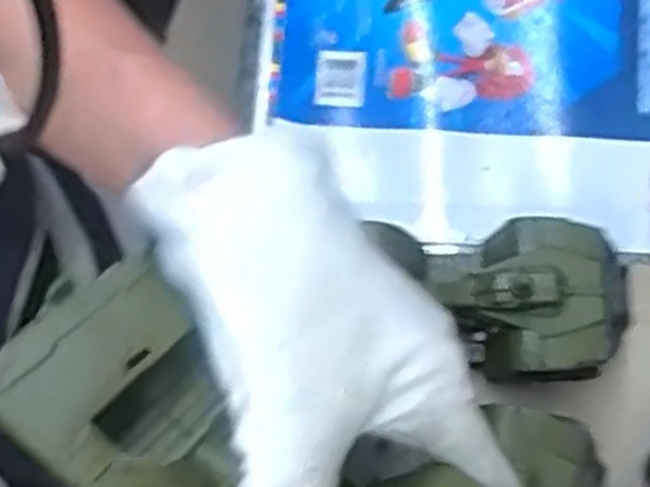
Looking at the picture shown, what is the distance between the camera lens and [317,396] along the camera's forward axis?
0.839 feet

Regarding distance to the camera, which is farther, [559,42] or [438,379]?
[559,42]

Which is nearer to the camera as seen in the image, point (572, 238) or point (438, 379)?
point (438, 379)

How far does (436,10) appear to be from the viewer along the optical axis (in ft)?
1.83

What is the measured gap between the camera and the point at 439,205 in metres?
0.52

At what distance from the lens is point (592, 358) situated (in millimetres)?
436

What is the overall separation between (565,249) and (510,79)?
13.8 centimetres

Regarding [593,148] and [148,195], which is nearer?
[148,195]

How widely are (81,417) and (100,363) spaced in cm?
1.7

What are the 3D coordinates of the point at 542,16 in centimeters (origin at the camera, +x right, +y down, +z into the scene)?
(13.3, -13.9, 54.7)

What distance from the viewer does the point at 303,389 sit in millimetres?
254

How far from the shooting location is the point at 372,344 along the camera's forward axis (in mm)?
265

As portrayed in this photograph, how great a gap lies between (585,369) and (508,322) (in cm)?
5.3

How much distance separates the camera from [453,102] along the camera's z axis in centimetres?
54.3

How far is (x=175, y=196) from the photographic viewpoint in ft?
0.88

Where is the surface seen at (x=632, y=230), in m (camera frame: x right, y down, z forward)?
(0.178, -0.008, 0.503)

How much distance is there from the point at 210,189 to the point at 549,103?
1.049ft

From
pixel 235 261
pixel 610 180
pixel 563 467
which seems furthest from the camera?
pixel 610 180

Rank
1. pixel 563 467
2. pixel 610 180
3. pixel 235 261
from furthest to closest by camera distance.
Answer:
pixel 610 180, pixel 563 467, pixel 235 261

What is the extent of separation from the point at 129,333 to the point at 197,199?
4.8 cm

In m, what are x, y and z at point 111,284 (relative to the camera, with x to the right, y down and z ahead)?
(-0.066, 0.013, 0.290)

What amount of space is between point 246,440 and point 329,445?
0.02 m

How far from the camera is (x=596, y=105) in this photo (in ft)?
1.73
